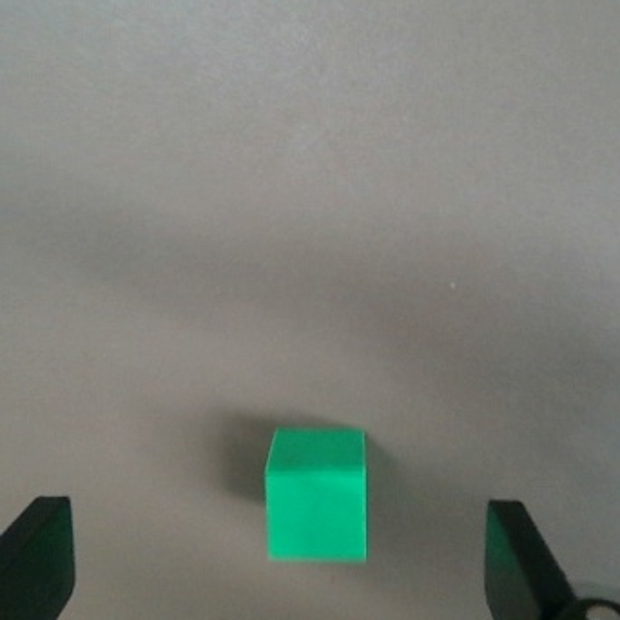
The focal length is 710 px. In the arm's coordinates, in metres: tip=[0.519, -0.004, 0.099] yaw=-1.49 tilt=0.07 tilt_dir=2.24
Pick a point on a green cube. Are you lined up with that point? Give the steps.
Green cube: pixel (316, 466)
Going straight down, the gripper lands at: (306, 438)
Offset right in the image ≈ 0.004 m
Offset up in the image ≈ -0.004 m
Image right, in the arm's axes = (cos(yaw), sin(yaw)) = (cos(-1.49), sin(-1.49)) = (0.081, -0.997)
Image up, in the arm's axes = (-sin(yaw), cos(yaw)) = (0.997, 0.081)
Move = offset right × image right + offset up × image up = 0.004 × (0.081, -0.997) + (-0.004) × (0.997, 0.081) = (-0.004, -0.004) m
Target = tip + move = (0.519, -0.004) + (-0.004, -0.004) = (0.515, -0.008) m
Length of the move = √((-0.004)² + (-0.004)²) = 0.006 m
Lined up (within 0.02 m)? 0.006 < 0.02, so yes
